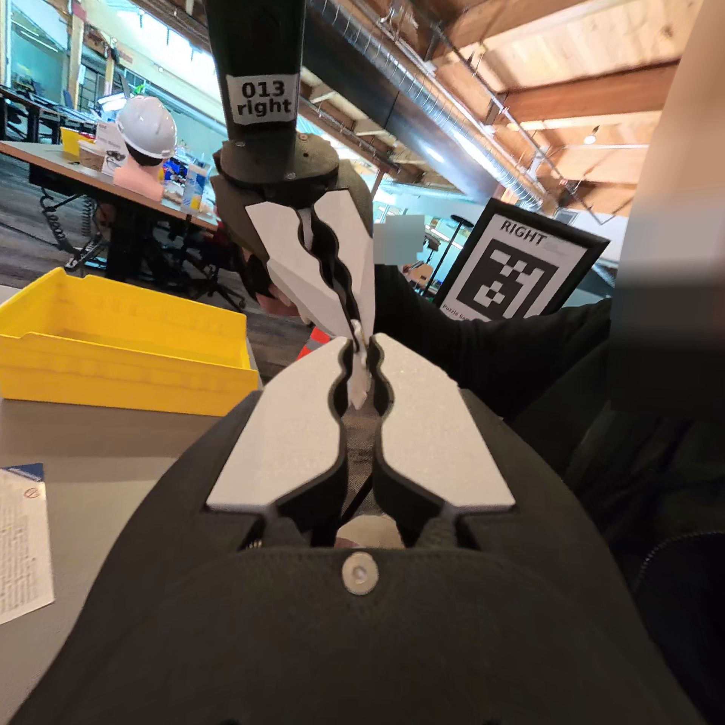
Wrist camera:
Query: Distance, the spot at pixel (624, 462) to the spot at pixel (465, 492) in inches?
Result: 13.7
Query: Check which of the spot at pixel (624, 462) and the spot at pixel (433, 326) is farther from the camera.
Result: spot at pixel (433, 326)
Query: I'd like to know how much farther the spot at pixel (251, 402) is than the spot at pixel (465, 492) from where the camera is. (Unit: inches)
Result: 0.9
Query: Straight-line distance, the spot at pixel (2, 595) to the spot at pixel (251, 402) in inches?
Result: 12.5
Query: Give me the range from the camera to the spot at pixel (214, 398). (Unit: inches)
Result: 18.0
